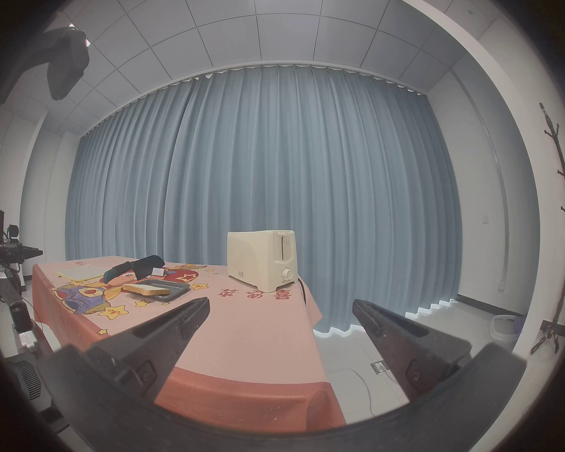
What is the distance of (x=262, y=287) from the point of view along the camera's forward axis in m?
0.384

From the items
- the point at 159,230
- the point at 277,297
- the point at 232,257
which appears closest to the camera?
the point at 277,297

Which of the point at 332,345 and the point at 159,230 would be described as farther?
the point at 159,230

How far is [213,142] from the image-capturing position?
120.5cm

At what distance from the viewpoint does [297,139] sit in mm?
1221

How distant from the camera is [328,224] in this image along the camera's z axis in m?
1.189

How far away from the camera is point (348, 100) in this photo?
4.094 ft

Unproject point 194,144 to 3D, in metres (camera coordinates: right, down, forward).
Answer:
(-0.824, -0.759, 1.204)

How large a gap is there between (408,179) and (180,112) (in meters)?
2.462

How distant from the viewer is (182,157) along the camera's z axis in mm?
1214

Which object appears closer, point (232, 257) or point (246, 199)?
point (232, 257)

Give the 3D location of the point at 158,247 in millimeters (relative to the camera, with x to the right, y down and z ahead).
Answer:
(-1120, 195, 1143)

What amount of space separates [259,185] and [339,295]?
1.131 m

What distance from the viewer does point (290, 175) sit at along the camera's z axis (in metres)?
1.204

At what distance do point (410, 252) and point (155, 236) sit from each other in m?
2.380

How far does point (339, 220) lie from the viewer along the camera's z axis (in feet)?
3.935

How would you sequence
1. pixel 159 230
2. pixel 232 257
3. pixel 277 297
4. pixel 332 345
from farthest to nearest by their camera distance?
pixel 159 230, pixel 332 345, pixel 232 257, pixel 277 297

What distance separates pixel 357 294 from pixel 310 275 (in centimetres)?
45.4

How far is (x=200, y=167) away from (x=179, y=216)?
0.482m

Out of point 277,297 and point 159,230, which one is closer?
point 277,297

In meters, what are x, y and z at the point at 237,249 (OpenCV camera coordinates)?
(-0.140, 0.076, 0.464)

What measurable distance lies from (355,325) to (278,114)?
80.57 inches

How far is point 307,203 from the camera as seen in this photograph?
1.204 meters
